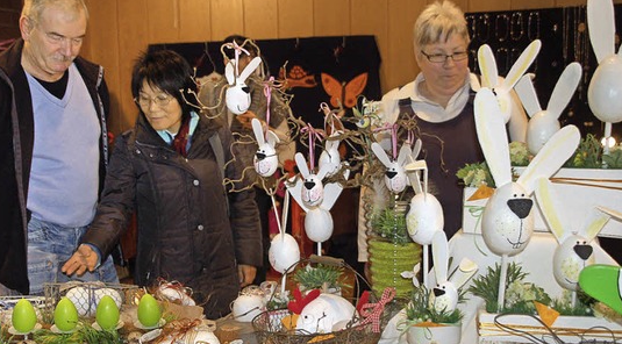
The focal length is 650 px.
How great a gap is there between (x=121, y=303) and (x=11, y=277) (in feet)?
1.67

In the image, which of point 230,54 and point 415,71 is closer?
point 230,54

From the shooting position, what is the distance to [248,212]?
2296 millimetres

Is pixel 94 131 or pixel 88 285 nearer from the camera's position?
pixel 88 285

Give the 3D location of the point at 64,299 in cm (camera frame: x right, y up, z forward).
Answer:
(-58, -30, 152)

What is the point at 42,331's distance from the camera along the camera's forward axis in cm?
153

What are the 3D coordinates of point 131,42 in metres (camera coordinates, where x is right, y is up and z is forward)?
(-1.28, 0.93, 4.68)

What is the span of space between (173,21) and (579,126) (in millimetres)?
2730

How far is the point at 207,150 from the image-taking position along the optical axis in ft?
6.96

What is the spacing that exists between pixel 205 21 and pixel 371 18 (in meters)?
1.18

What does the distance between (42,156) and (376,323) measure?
1.24 metres

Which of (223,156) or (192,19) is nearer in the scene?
(223,156)

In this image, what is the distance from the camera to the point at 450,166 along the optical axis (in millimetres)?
2168

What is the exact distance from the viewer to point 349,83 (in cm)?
400

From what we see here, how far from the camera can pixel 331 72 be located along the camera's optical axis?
13.2 feet

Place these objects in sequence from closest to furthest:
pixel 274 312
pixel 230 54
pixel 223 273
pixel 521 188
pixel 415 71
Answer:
pixel 521 188 → pixel 274 312 → pixel 223 273 → pixel 230 54 → pixel 415 71

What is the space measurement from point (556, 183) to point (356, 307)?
1.67ft

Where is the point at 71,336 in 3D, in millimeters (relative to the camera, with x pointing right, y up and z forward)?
(-547, -376, 1483)

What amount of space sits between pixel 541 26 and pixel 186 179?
2439 mm

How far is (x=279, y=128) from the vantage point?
2.87m

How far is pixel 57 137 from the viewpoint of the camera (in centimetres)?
205

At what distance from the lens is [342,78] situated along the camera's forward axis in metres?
4.01

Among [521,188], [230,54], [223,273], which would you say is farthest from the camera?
[230,54]
